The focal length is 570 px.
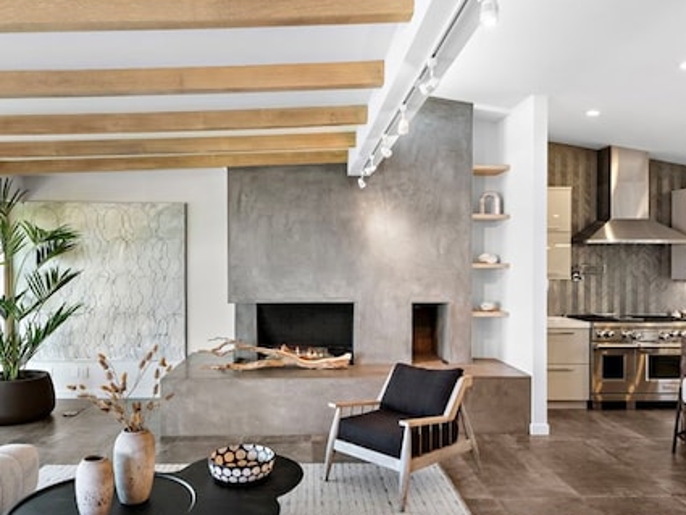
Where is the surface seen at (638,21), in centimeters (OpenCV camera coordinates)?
(175, -140, 356)

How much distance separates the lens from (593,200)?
6.93 metres

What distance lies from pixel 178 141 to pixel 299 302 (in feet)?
6.34

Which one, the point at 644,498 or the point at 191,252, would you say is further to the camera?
the point at 191,252

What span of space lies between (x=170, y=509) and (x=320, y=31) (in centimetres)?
246

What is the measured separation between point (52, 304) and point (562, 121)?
5.75 metres

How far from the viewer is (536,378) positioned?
16.7 ft

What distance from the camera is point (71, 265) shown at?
244 inches

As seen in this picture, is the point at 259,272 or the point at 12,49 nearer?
the point at 12,49

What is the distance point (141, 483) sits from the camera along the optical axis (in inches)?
105

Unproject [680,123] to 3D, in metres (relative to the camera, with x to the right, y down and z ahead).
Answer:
(3.09, -1.23, 5.49)

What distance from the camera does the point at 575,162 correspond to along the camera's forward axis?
6899mm

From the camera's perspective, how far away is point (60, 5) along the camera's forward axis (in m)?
2.22

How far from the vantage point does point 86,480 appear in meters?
2.49

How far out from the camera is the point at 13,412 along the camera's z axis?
201 inches

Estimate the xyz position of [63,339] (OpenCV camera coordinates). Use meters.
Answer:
(-3.12, 0.92, 6.18)

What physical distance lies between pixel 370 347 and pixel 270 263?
1277 mm

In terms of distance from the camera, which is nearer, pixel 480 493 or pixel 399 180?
pixel 480 493

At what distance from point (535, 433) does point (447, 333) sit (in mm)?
1179

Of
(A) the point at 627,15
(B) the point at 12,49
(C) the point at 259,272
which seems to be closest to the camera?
(B) the point at 12,49

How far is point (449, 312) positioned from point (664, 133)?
2.78 m

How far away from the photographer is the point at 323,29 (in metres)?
2.90

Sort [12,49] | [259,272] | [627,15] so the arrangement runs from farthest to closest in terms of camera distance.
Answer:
[259,272] > [627,15] > [12,49]
